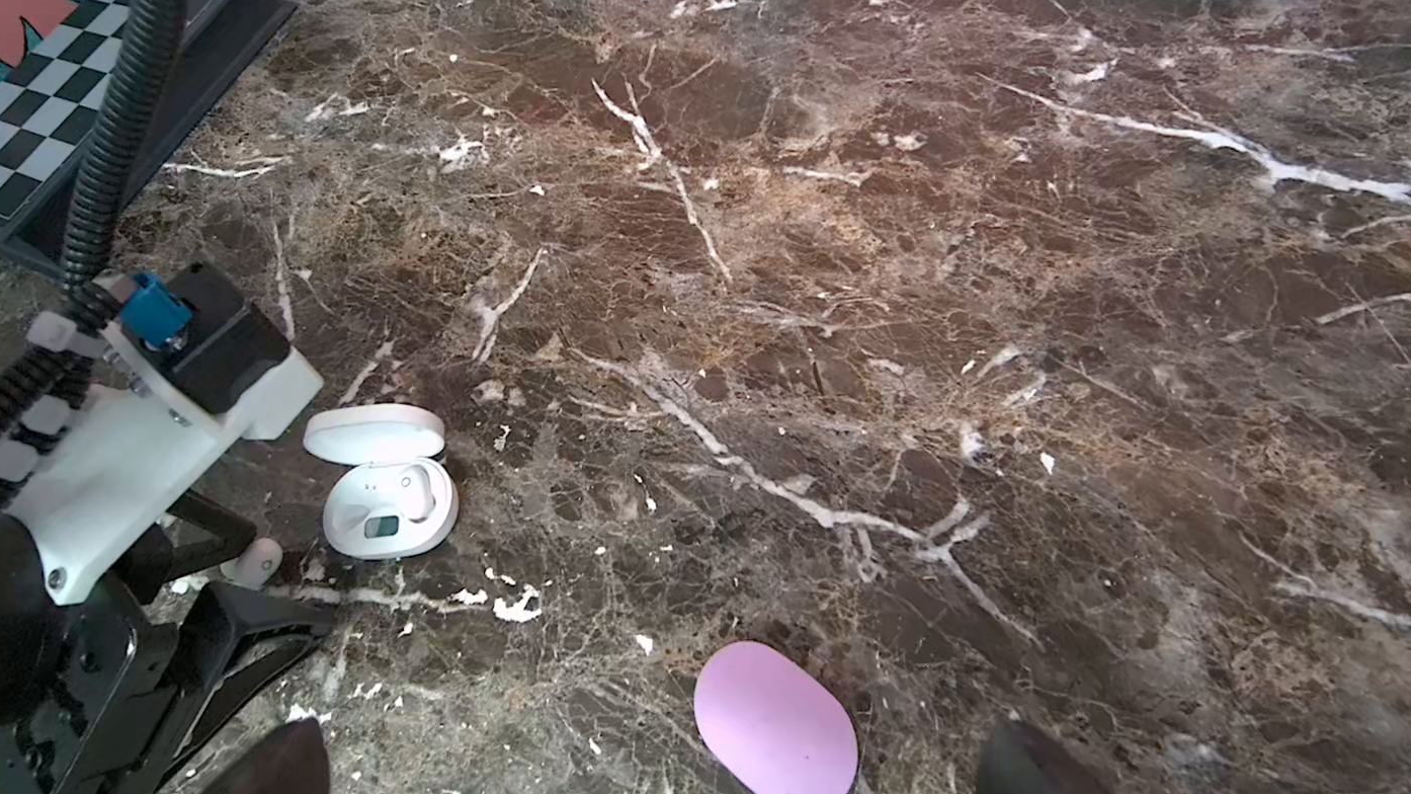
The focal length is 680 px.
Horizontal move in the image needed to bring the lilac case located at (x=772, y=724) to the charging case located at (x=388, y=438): left.
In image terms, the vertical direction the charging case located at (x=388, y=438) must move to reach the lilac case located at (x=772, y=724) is down.
